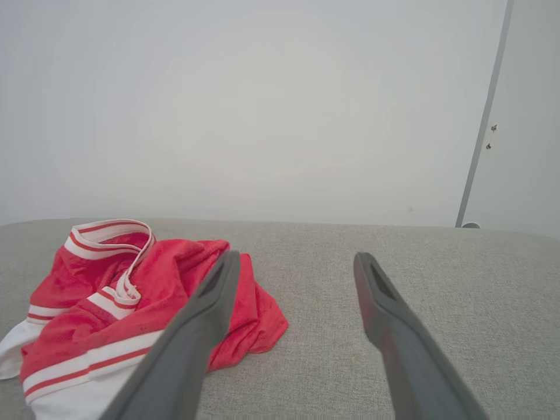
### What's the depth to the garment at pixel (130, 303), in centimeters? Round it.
23 cm

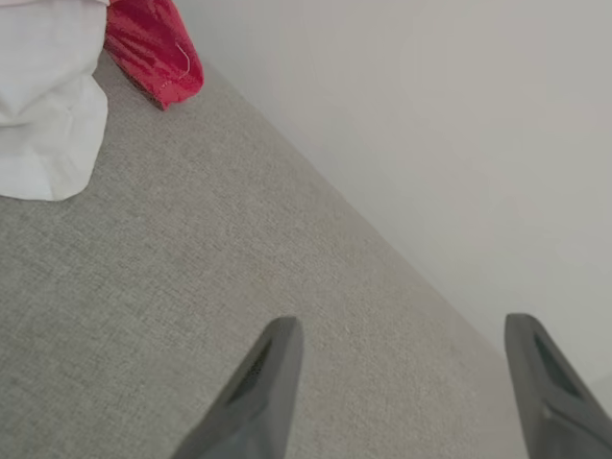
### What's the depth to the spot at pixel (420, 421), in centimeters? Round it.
30 cm

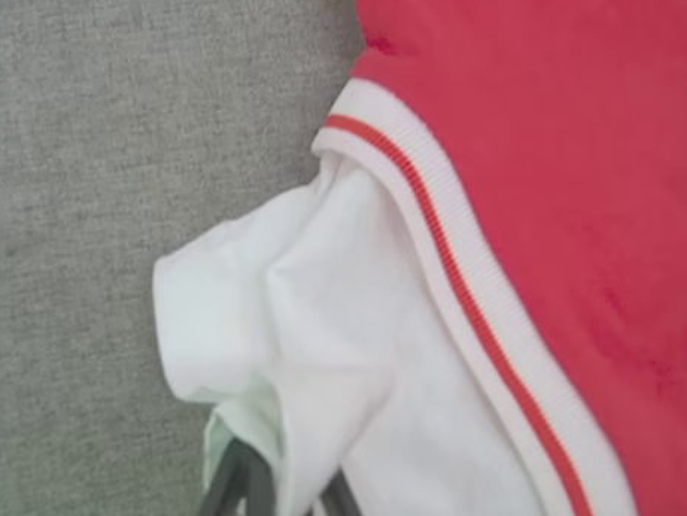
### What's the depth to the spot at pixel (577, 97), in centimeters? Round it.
18 cm

